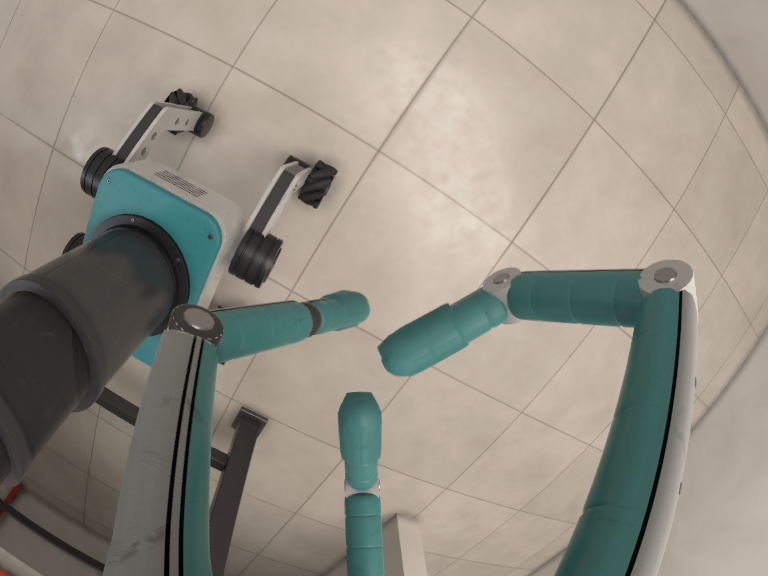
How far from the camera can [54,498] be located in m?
1.271

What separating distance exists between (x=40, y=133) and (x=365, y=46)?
3.000 ft

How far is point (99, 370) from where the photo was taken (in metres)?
0.326

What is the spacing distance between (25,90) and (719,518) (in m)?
2.779

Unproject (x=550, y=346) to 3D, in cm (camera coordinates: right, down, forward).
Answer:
(49.0, 17.2, 109.8)

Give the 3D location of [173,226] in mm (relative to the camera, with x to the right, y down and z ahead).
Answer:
(-298, -87, 506)

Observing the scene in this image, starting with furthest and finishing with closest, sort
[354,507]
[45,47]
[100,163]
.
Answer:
[45,47]
[100,163]
[354,507]

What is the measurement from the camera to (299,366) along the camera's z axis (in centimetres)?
106.0

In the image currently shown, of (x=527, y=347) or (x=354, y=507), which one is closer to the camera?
(x=354, y=507)

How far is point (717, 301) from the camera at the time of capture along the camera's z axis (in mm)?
1106

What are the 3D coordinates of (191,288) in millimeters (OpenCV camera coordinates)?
(-284, 1, 542)

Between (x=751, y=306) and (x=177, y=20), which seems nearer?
(x=177, y=20)

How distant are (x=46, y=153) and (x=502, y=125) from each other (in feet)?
3.979

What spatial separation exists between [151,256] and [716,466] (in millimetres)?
1987

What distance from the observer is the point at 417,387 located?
3.647 ft

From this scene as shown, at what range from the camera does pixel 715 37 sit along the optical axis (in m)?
0.741

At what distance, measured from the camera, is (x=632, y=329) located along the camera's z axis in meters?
1.106

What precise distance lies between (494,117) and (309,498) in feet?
4.353

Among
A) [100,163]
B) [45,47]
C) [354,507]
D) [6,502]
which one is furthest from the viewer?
[6,502]

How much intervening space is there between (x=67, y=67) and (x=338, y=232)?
34.84 inches

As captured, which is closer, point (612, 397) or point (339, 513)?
point (612, 397)

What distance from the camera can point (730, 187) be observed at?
95.0 centimetres

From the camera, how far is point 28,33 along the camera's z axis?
2.084ft
